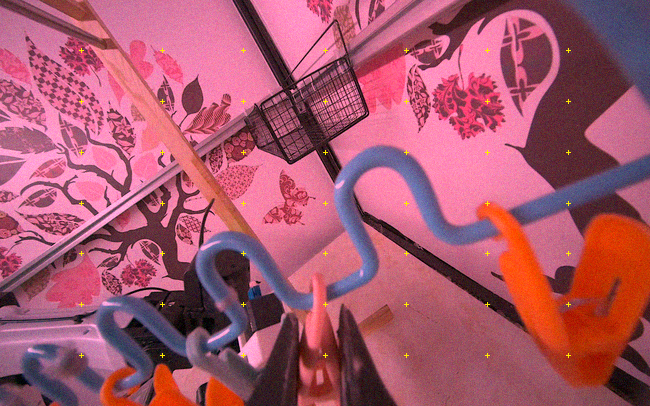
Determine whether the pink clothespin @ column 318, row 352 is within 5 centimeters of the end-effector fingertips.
yep
